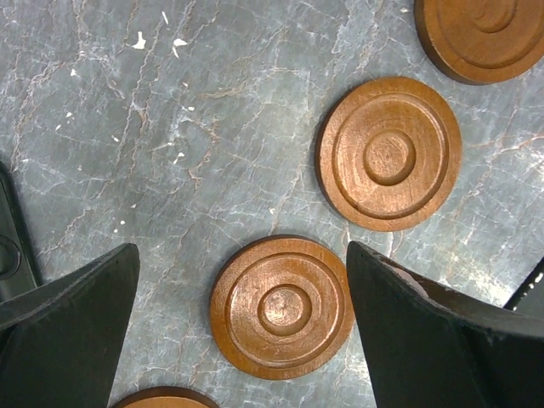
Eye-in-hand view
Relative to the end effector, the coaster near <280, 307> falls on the right.
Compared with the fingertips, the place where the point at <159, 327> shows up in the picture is lower.
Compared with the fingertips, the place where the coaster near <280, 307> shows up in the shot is lower.
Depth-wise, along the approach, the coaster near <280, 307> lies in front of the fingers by 3.3cm.
